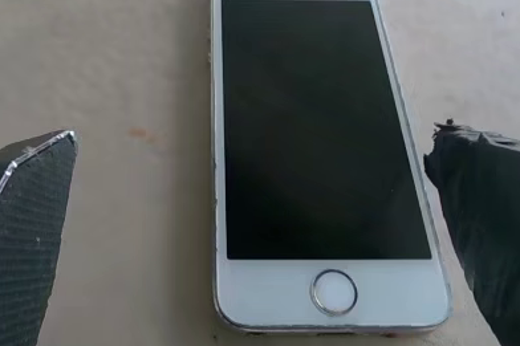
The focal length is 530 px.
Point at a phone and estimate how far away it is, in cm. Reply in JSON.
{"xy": [325, 237], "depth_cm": 12.9}
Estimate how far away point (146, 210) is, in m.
0.138
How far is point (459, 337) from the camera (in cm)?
12.1
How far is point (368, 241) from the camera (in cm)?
12.8
